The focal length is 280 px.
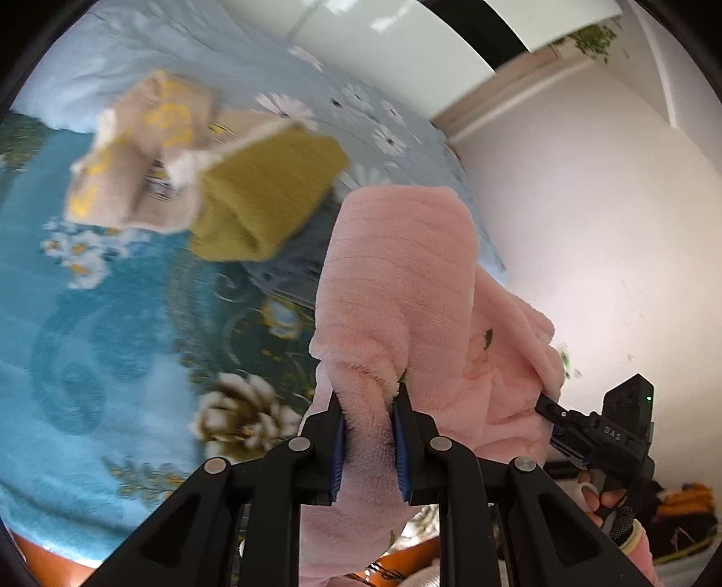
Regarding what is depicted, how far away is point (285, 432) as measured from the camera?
1.287 ft

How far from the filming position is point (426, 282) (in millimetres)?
121

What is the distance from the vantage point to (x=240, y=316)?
40.6cm

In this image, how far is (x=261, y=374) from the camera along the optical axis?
0.40 meters

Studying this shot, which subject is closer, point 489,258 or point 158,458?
point 158,458

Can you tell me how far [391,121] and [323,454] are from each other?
47.67 inches

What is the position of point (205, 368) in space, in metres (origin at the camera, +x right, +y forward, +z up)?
(-0.223, 0.344, -0.087)

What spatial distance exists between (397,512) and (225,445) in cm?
31.5

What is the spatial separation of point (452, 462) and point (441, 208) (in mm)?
109

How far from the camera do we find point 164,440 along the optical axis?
0.27m

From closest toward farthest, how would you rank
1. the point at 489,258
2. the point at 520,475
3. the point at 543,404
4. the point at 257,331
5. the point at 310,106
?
the point at 520,475 < the point at 543,404 < the point at 257,331 < the point at 310,106 < the point at 489,258

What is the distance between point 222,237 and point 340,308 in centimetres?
33.3

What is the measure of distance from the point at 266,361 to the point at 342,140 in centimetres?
62.3

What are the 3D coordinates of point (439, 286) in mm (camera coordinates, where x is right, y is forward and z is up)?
(35, 122, 9)

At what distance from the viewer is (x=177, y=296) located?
342mm

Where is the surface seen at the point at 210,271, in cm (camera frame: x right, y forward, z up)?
(-23.9, 38.8, 5.8)

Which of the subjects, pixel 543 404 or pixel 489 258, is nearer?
pixel 543 404

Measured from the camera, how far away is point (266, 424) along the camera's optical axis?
1.237 feet

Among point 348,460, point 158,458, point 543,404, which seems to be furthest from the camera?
point 158,458

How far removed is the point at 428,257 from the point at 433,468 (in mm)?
87

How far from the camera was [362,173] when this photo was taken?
0.68 meters

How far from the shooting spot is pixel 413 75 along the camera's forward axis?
3.820 ft
